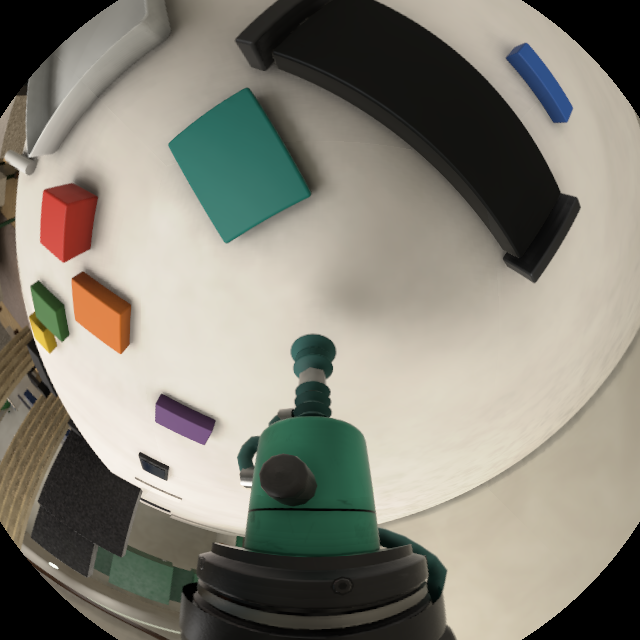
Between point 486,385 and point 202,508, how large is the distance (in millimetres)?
1207

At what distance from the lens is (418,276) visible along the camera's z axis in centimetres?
14.6

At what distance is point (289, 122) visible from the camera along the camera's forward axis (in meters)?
0.094

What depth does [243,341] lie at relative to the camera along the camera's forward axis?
17.3cm

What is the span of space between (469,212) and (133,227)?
0.239 metres

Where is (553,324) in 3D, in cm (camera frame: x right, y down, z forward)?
(28.2, 0.5, 17.2)

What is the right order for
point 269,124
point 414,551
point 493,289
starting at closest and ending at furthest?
point 414,551 → point 269,124 → point 493,289

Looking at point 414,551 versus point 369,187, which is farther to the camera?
point 369,187

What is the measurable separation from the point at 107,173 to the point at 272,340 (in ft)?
0.640

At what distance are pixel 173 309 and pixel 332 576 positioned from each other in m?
0.188

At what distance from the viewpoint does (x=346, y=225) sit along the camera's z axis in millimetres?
128

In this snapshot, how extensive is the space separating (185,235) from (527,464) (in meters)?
1.153

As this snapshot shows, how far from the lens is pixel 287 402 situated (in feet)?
0.703

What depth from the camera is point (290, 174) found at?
0.097m

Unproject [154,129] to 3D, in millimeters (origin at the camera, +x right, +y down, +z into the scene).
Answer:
(-109, -126, 83)

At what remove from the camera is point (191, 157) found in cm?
8.7

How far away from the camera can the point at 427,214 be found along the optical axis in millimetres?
123

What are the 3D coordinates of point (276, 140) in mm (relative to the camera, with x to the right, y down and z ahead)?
(-21, -89, 87)

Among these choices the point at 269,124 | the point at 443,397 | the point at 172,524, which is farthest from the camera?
the point at 172,524

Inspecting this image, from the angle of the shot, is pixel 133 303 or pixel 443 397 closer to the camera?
pixel 133 303

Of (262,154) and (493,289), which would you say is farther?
(493,289)

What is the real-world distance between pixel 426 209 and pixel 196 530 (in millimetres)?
5589

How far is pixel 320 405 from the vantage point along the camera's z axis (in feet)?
0.281
